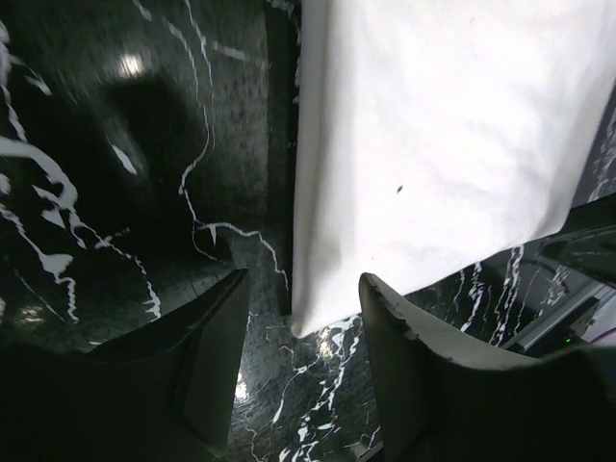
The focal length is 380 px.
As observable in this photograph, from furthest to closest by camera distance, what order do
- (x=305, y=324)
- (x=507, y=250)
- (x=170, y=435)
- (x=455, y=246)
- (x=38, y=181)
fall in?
(x=507, y=250), (x=455, y=246), (x=305, y=324), (x=38, y=181), (x=170, y=435)

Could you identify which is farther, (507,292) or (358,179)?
(507,292)

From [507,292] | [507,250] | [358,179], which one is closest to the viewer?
[358,179]

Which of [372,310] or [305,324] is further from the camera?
[305,324]

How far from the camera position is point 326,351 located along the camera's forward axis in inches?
8.68

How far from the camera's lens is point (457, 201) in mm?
201

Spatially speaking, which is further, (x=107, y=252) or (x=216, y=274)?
(x=216, y=274)

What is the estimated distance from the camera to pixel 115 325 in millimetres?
139

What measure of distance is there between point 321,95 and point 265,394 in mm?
159

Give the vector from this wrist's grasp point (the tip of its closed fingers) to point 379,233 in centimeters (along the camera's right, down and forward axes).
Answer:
(3.4, -2.0, 2.4)

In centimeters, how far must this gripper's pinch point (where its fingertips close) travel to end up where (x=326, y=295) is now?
2.3

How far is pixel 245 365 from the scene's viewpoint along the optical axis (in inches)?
7.35

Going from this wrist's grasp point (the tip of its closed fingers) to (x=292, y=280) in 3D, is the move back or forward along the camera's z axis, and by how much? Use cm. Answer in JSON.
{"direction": "forward", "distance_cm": 3.1}

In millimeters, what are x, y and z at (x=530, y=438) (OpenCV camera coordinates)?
(25, 23, 41)

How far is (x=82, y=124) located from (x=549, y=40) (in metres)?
0.211

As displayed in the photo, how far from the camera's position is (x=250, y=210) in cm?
15.1

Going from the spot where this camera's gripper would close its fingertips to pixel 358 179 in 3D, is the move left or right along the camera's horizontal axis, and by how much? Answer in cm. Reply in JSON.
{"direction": "right", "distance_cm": 2.1}

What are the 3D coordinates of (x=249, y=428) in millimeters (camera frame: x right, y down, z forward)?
(-34, 110, 211)

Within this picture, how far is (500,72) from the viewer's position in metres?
0.178

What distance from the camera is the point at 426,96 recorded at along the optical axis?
16.0 centimetres

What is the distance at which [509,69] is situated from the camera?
18.1 cm

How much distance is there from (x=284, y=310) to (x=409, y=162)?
0.092 metres

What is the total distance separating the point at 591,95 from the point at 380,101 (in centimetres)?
18.0

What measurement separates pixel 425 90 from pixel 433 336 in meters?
0.114

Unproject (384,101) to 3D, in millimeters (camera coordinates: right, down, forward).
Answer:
(29, -52, 145)

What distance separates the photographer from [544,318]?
435mm

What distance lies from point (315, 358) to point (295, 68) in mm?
155
